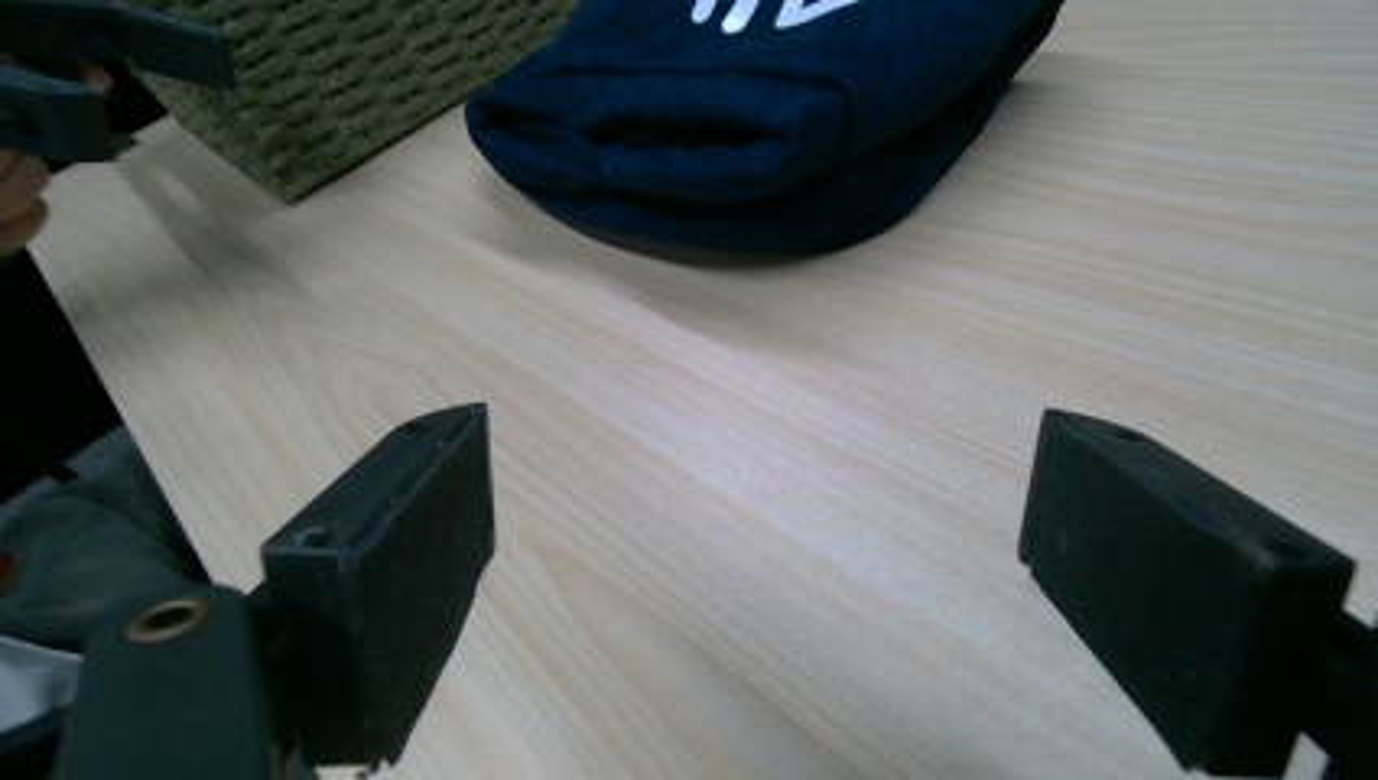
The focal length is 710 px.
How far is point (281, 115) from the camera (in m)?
0.353
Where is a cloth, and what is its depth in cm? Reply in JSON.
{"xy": [716, 125], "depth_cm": 21.5}
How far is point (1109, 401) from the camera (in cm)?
16.6
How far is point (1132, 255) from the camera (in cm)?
19.5
